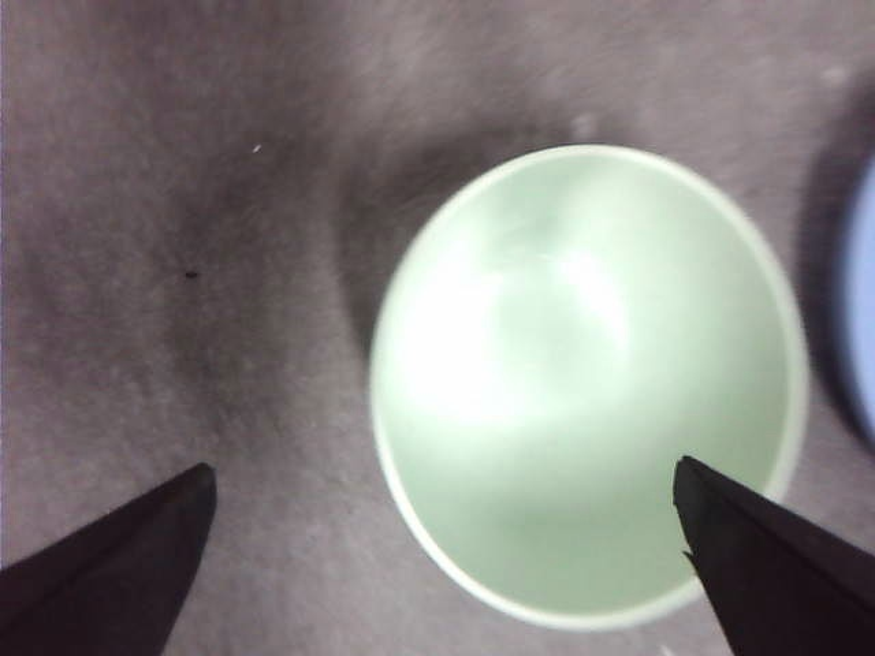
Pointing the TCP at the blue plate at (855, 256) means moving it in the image up.
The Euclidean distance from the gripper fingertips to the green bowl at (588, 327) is 13.0 cm.
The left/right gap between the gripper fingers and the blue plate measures 16.0 cm to the right.
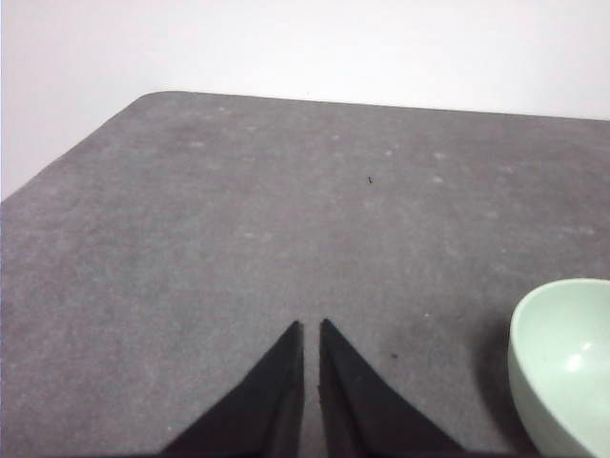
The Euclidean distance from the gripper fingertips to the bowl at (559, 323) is 20.2 cm.
